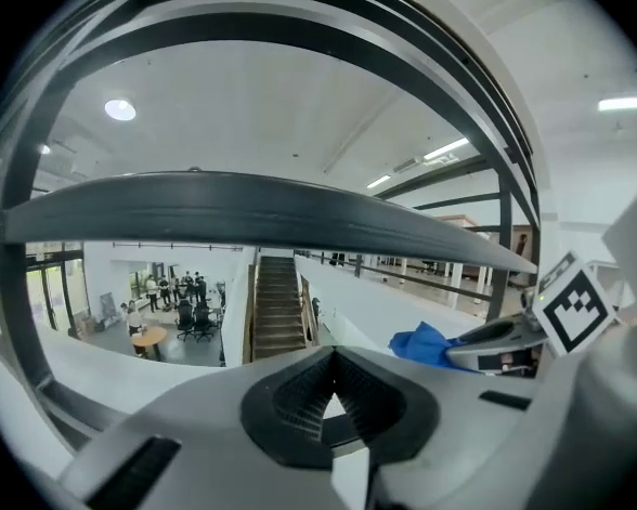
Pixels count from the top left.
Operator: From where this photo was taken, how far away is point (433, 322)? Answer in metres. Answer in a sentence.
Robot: Relative to the camera, point (433, 322) sits at a depth of 0.78 m.
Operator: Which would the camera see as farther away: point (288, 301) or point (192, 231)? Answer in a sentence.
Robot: Of point (288, 301) and point (192, 231), the camera is farther from point (288, 301).
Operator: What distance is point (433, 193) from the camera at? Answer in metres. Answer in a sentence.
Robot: From the viewpoint of this photo, point (433, 193) is 4.38 m away.
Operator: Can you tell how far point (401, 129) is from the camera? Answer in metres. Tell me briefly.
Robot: Judging by eye, point (401, 129) is 3.08 m from the camera.
